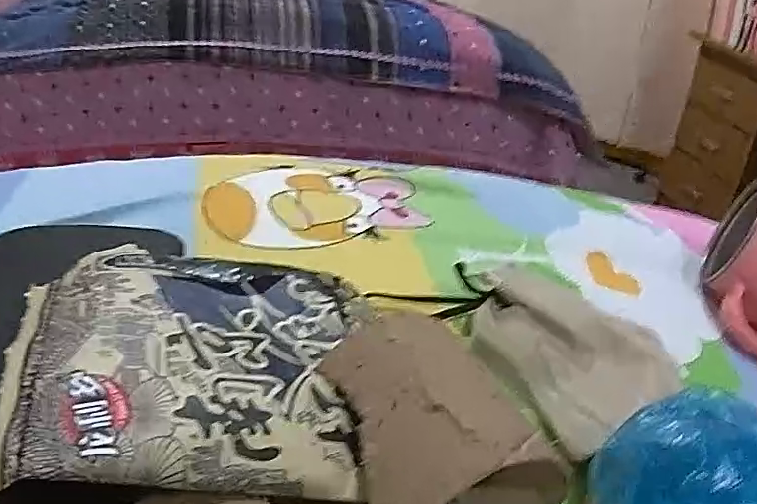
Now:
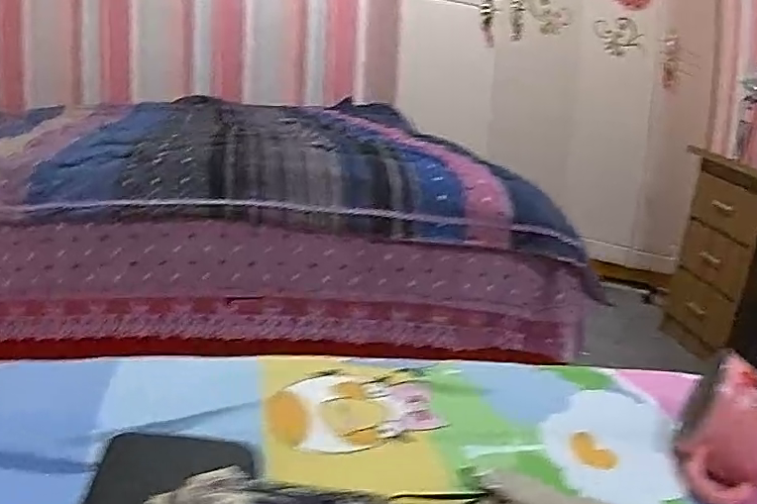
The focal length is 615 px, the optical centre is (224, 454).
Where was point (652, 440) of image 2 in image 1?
[678, 273]
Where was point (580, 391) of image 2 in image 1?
[589, 211]
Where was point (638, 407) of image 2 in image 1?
[657, 238]
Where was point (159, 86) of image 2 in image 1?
out of view
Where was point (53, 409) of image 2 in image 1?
out of view
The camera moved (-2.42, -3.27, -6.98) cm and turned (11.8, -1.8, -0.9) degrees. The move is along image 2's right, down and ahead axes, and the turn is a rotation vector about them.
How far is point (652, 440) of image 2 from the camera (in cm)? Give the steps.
Same point in image 1: (678, 273)
Lens distortion: too large to triangulate
Depth ≈ 34.2 cm
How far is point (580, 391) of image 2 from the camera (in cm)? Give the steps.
Same point in image 1: (589, 211)
Lens distortion: too large to triangulate
Depth ≈ 38.2 cm
